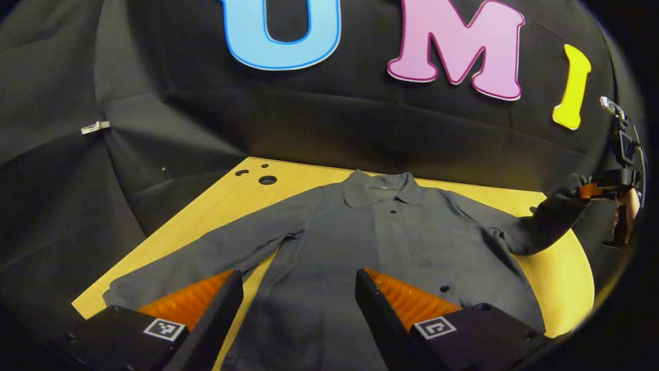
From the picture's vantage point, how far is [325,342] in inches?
9.80

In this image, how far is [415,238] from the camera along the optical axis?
44.8cm

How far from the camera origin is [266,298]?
0.308m

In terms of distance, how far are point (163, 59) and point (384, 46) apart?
65.1 centimetres

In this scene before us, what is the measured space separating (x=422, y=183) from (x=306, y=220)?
0.385 m

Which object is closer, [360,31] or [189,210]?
[360,31]

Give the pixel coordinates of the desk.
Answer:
(561, 282)

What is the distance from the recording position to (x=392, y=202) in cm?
57.6

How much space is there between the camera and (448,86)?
1.479 ft

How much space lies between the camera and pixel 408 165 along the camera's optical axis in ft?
2.127

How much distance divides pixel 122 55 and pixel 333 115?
2.416ft

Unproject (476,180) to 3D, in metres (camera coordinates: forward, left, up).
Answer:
(0.622, -0.457, 0.008)

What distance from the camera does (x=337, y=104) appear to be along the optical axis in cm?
54.9

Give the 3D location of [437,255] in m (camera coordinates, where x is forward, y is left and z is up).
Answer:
(0.390, -0.206, -0.151)

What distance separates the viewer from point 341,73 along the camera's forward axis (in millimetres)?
485

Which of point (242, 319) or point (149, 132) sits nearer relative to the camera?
point (242, 319)

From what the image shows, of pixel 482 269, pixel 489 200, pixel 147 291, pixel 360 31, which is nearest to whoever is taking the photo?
pixel 147 291

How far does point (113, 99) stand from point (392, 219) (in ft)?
2.964
